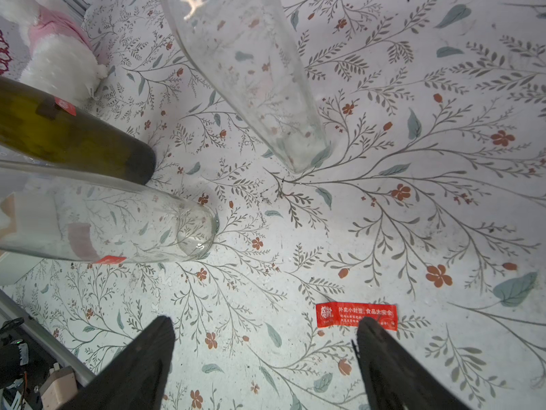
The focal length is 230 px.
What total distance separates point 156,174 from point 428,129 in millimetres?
381

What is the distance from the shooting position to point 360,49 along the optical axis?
0.282 metres

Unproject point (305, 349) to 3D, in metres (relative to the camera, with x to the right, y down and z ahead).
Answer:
(0.033, 0.140, 0.243)

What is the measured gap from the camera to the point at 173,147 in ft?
1.228

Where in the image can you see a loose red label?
(357,314)

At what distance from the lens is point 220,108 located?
1.150 feet

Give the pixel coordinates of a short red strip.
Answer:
(109, 259)

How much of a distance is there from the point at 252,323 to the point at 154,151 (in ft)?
1.006

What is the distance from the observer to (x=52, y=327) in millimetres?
408

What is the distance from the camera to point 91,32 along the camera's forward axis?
0.577 m

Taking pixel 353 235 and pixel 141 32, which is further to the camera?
pixel 141 32

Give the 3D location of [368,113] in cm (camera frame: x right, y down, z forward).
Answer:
(10.8, -9.7, 26.4)

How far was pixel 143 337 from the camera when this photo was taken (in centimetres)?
7.9

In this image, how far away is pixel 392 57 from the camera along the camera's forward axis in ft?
0.871

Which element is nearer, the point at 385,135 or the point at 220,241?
the point at 385,135

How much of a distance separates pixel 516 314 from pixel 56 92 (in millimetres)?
701

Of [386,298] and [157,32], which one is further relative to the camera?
[157,32]

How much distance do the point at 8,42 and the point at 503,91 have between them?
96.7 centimetres

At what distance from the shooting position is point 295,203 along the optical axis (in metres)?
0.277
